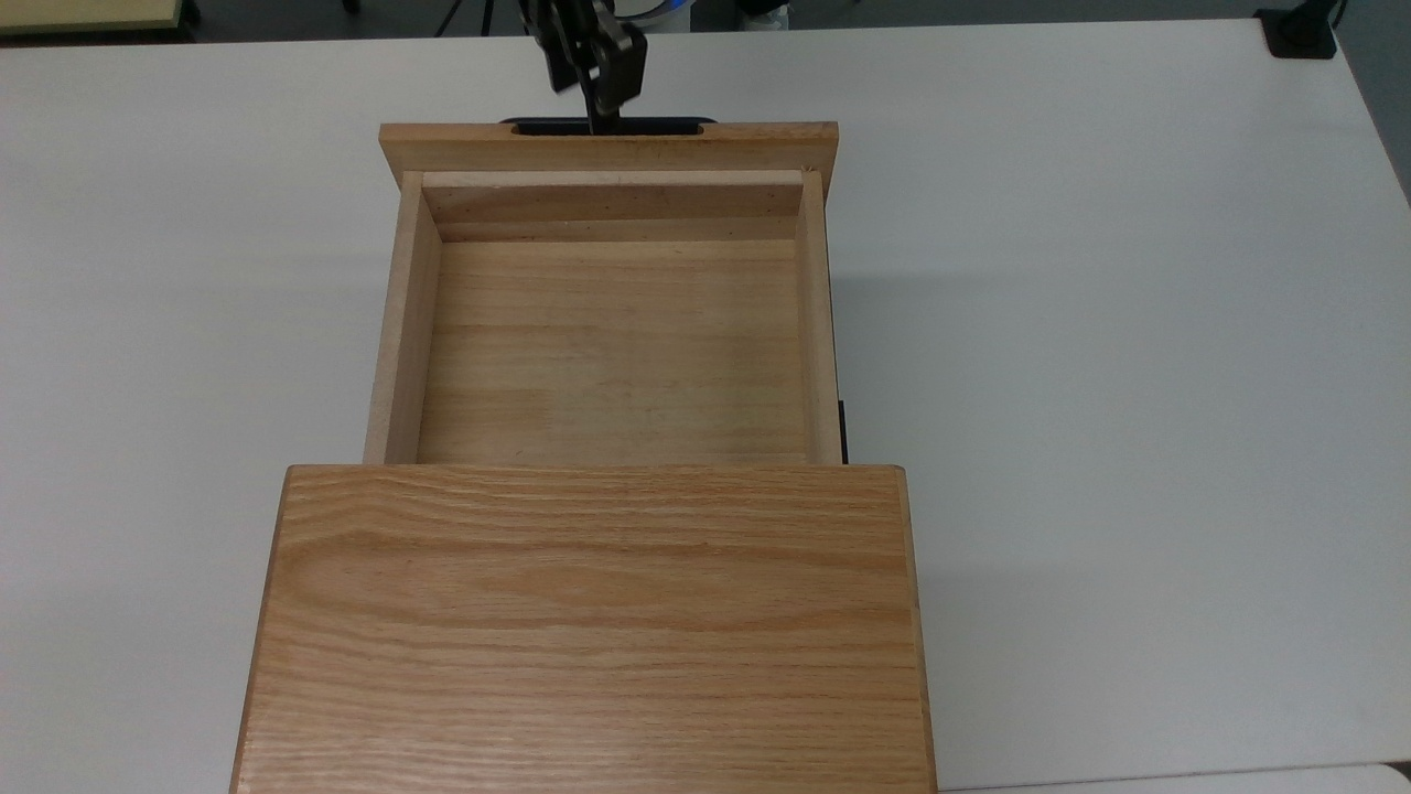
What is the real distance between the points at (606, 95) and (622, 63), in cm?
2.9
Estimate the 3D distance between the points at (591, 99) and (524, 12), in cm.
8.0
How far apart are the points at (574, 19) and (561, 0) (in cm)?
1.3
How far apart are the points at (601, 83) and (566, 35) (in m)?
0.04
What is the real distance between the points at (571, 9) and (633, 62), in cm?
4.8
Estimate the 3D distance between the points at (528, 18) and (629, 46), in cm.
12.1
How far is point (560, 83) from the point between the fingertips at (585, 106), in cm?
2.5
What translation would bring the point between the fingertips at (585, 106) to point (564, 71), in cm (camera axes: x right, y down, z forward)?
-1.4, -2.4, -0.3
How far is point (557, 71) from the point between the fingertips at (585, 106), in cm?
3.0
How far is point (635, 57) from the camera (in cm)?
59.5
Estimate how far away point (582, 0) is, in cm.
57.8
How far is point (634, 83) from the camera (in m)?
0.62
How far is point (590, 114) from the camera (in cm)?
66.3
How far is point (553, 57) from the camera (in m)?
0.68
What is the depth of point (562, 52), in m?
0.68
